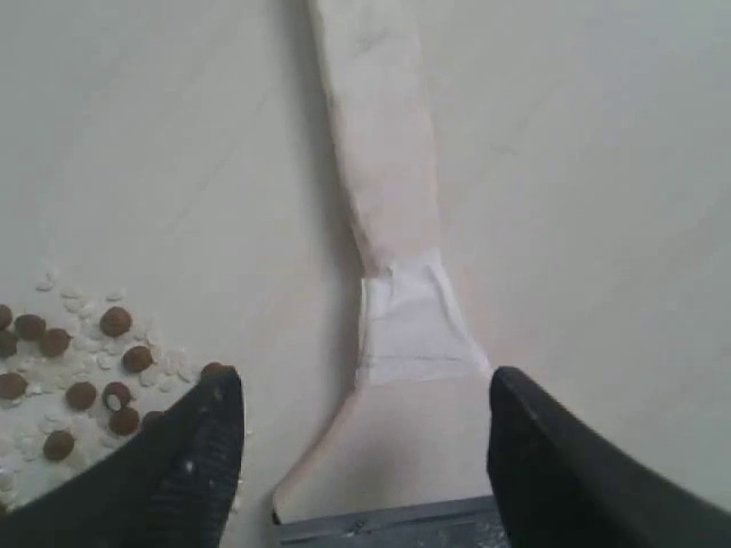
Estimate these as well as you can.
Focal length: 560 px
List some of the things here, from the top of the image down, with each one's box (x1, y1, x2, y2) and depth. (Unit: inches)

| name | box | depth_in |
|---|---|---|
| small white flake | [61, 285, 83, 299] | 6.5 |
| small white flake | [64, 298, 83, 314] | 6.5 |
| brown round bead | [99, 306, 132, 338] | 6.5 |
| brown round bead | [15, 314, 46, 341] | 6.5 |
| brown round bead | [39, 329, 71, 357] | 6.5 |
| brown round bead | [122, 346, 153, 373] | 6.6 |
| small white flake | [96, 355, 117, 370] | 6.6 |
| small white flake | [139, 366, 160, 387] | 6.6 |
| small white flake | [159, 376, 176, 393] | 6.6 |
| brown round bead | [65, 381, 97, 411] | 6.6 |
| brown round bead | [102, 381, 131, 411] | 6.5 |
| brown round bead | [109, 406, 139, 436] | 6.6 |
| brown round bead | [43, 430, 75, 461] | 6.7 |

